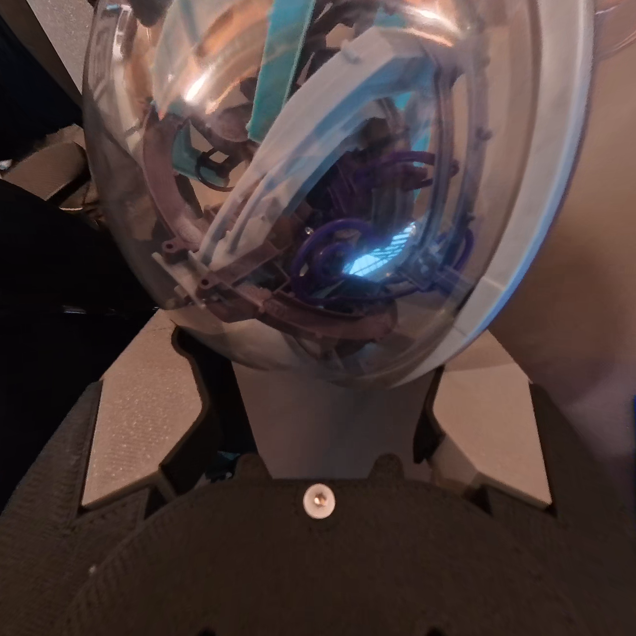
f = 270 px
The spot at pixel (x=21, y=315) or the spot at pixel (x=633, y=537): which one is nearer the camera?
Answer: spot at pixel (x=633, y=537)
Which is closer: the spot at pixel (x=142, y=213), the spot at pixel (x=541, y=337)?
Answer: spot at pixel (x=142, y=213)
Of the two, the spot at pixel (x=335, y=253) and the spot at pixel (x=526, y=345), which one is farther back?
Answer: spot at pixel (x=526, y=345)
